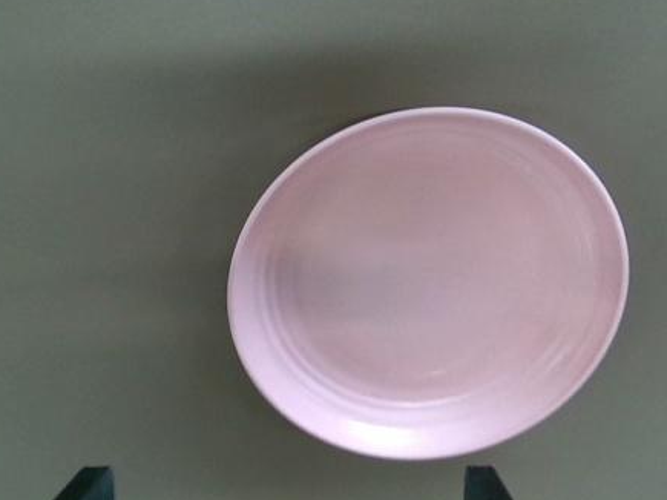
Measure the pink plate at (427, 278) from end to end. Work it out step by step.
Actual size ≈ 19.4 cm
Edge pixels: (229, 282), (626, 282)
Size in the image = 626 − 229 = 397 px
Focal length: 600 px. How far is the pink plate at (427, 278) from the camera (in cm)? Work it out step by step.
Depth = focal length × actual size / size in the image = 600 × 19.4 / 397 = 29.3 cm
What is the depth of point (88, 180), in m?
0.29
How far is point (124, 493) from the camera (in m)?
0.37
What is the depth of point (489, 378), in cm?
33.5
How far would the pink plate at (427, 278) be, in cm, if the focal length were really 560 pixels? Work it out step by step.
Depth = focal length × actual size / size in the image = 560 × 19.4 / 397 = 27.4 cm
